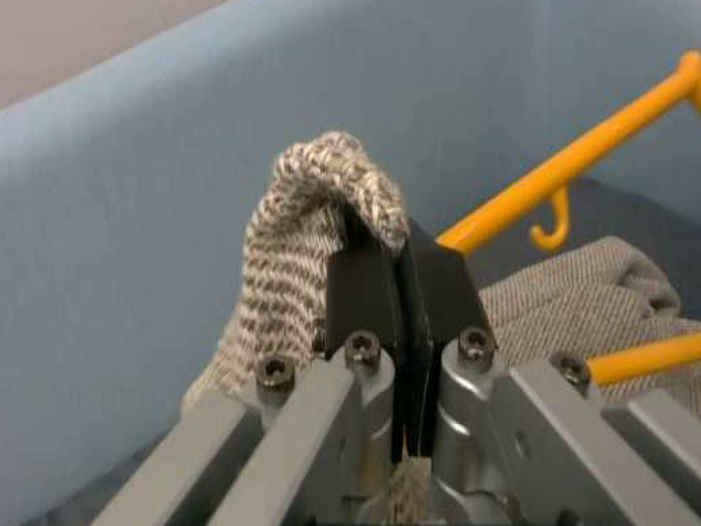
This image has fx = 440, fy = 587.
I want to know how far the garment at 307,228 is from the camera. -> approx. 13.8 cm
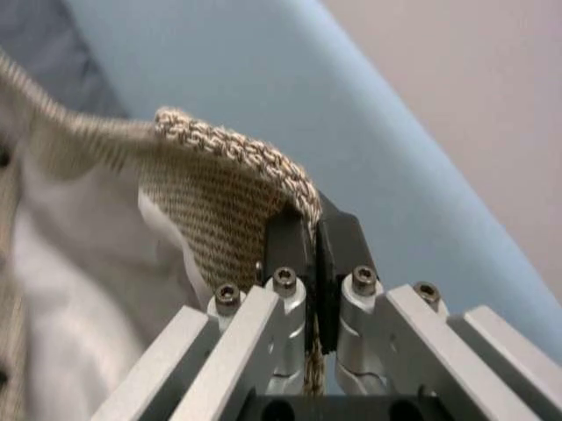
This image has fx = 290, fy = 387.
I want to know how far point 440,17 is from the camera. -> approx. 48.2 cm
